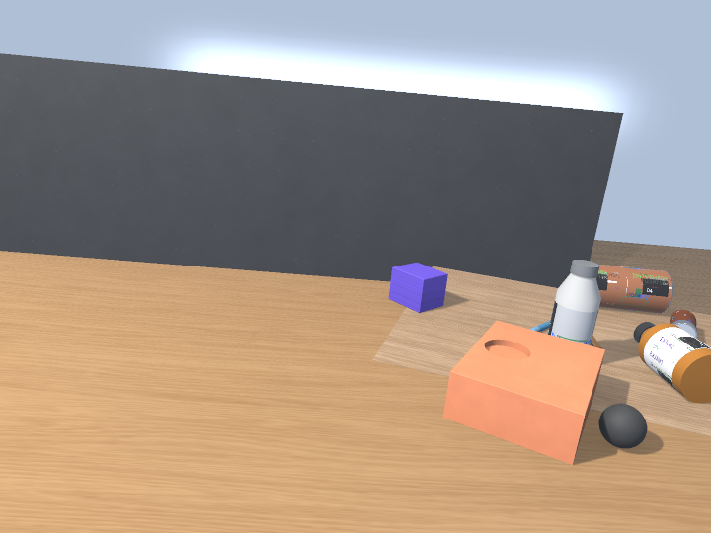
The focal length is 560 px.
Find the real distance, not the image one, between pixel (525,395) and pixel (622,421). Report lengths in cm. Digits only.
9.1
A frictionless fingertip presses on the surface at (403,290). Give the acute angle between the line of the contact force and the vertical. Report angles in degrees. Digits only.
90
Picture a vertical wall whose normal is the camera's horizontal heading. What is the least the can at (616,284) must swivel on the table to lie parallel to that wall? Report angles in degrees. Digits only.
3
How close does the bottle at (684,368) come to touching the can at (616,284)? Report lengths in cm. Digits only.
13.4
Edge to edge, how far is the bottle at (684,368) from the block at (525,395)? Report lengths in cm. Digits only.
8.0
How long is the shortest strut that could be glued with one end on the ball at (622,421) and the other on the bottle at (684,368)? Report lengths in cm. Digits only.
11.4
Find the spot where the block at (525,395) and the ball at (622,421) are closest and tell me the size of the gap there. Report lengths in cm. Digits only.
1.1
